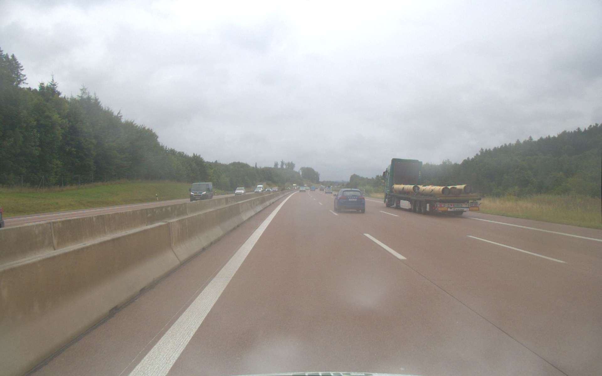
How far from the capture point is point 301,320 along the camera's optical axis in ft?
19.5

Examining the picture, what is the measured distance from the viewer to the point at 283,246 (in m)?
13.1

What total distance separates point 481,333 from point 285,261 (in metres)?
5.53

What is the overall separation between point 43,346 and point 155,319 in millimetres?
1645

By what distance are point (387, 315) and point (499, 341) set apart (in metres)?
1.38

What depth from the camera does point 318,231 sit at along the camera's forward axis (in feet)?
59.2

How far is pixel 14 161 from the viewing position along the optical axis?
60.3 meters

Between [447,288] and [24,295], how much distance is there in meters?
5.89

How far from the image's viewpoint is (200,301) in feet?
22.4

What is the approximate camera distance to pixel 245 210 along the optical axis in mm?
23296

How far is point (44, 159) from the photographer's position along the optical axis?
66215 millimetres

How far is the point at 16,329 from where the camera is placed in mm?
4147

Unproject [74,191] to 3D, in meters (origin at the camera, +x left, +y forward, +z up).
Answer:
(32.08, 70.27, -0.87)

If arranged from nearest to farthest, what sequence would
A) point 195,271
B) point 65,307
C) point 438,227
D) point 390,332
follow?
point 65,307 → point 390,332 → point 195,271 → point 438,227

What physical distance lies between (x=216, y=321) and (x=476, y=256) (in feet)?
25.7

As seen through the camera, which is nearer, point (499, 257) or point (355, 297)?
point (355, 297)

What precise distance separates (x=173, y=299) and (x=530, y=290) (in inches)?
211

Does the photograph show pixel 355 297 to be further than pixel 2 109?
No

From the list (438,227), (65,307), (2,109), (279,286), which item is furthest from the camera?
(2,109)

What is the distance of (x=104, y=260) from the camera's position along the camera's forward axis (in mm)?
6199

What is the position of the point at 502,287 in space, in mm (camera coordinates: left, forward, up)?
(-3125, 8037, -1551)

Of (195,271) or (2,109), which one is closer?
(195,271)

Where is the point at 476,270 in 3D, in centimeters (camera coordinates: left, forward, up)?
(-327, 969, -156)
